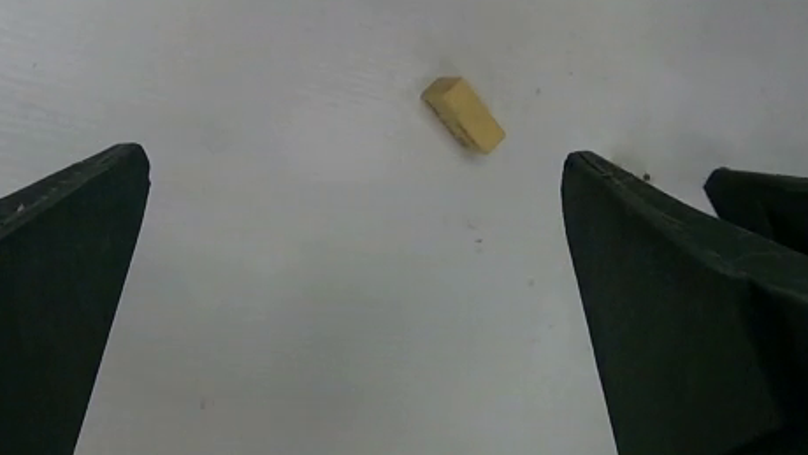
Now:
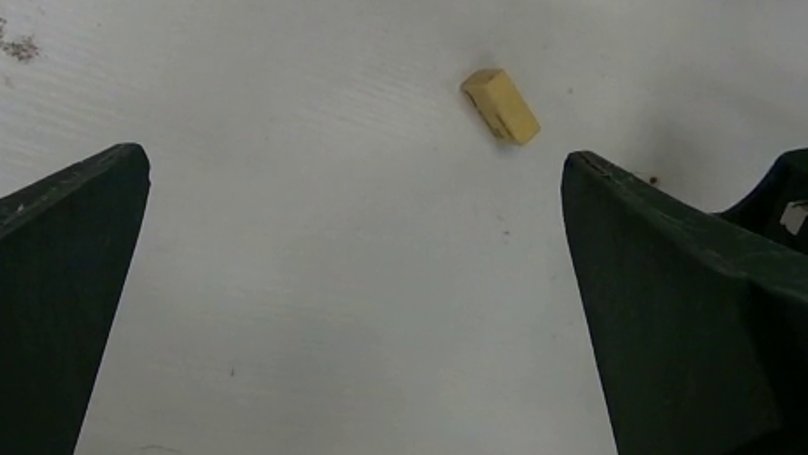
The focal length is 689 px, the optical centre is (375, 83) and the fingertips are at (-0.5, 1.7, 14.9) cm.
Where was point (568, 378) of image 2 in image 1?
[550, 383]
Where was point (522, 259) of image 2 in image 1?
[497, 267]
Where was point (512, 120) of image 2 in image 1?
[475, 129]
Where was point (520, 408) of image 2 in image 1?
[504, 416]
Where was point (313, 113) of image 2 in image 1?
[269, 135]
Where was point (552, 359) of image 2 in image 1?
[534, 364]
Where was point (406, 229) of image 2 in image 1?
[374, 246]
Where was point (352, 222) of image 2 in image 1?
[317, 243]
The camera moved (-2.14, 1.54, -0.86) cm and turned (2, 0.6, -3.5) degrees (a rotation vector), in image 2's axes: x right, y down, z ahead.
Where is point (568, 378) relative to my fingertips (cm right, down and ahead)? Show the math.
Match in image 1: (550, 383)
Lens distortion: small
With the camera's turn undone = (550, 383) rotated by (-2, -0.6, 3.5) degrees = (526, 421)
Shift in y = 421 - 378 = 43 px
Pixels from centre = 421 - 83 = 338 px
Depth = (focal length × move down - pixels from centre × move ahead) / shift = (689 × 1.54 - 338 × (-0.86)) / 43 = (1061.06 - (-290.68)) / 43 = 1351.74 / 43 = 31.4 cm
Right of the camera ≈ 8.9 cm
Down from the camera ≈ 13.6 cm
Offset = (right, down, depth) - fingertips = (8.9, 13.6, 31.4) - (-0.5, 1.7, 14.9) = (9.4, 11.9, 16.5) cm
Between the fingers? no
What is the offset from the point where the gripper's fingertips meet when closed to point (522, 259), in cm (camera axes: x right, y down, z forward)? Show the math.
Match in image 1: (497, 267)
Lens distortion: small
With the camera's turn undone = (497, 267) rotated by (-2, -0.6, 3.5) degrees = (478, 300)
Shift in x = 478 - 522 = -44 px
Pixels from centre = 478 - 375 = 103 px
Depth = (focal length × move right - pixels from centre × move ahead) / shift = (689 × (-2.14) - 103 × (-0.86)) / (-44) = (-1474.46 - (-88.58)) / (-44) = -1385.88 / (-44) = 31.5 cm
Right of the camera = (x - centre x) × depth / focal length = (522 - 375) × 31.5 / 689 = 6.7 cm
Down from the camera = (y - centre y) × depth / focal length = (259 - 83) × 31.5 / 689 = 8.0 cm
Offset = (right, down, depth) - fingertips = (6.7, 8.0, 31.5) - (-0.5, 1.7, 14.9) = (7.2, 6.3, 16.6) cm
Between the fingers? no
